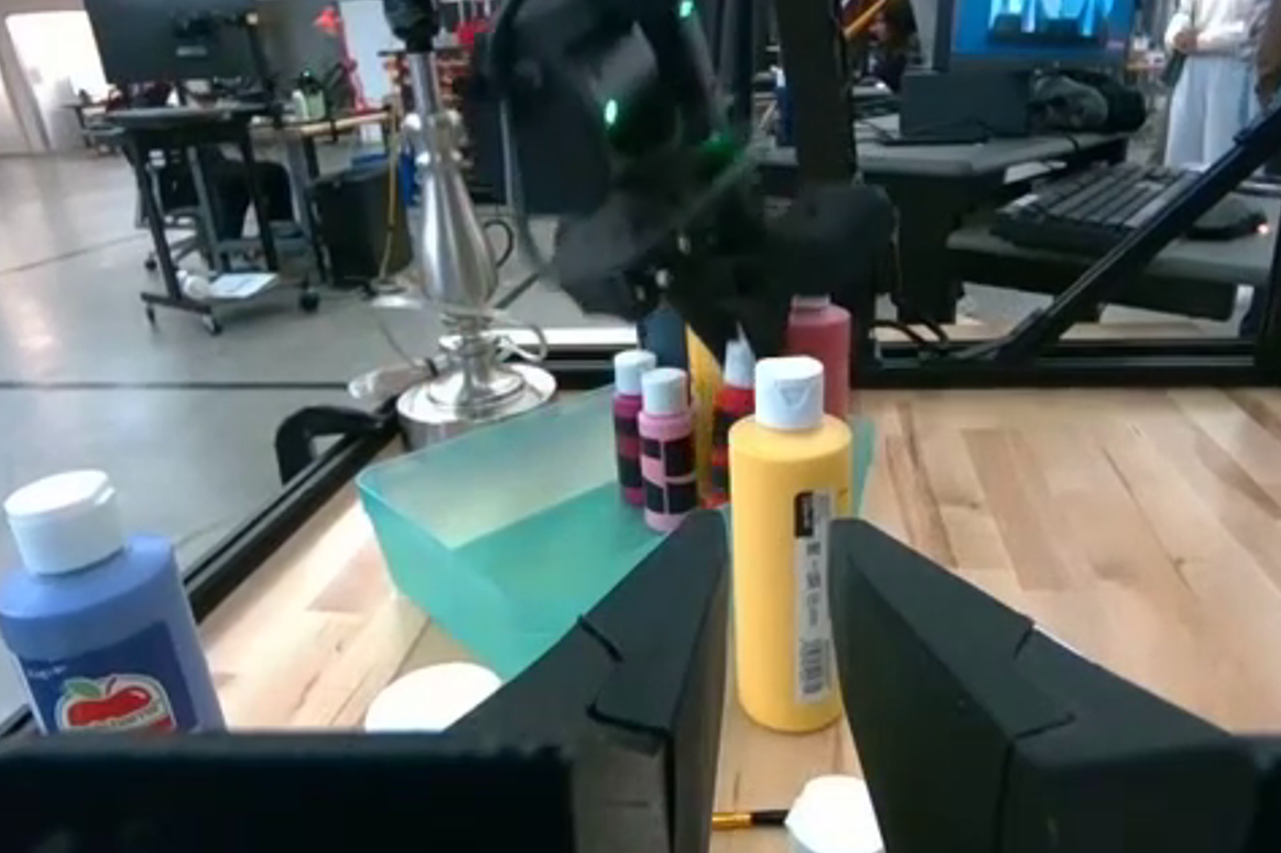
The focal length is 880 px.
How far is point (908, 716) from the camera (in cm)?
7.7
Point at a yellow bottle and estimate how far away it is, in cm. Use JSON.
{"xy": [789, 448], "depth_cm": 34.4}
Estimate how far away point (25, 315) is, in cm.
307.6
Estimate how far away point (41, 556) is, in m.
0.267
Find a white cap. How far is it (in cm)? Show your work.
Location: (60, 510)
Edge pixels: (51, 476), (81, 566)
Size in pixels = √((81 - 51)² + (566 - 476)²) = 95 px
Actual size ≈ 3.1 cm
Distance = focal length × actual size / size in pixels = 880 × 3.1 / 95 = 28.7 cm
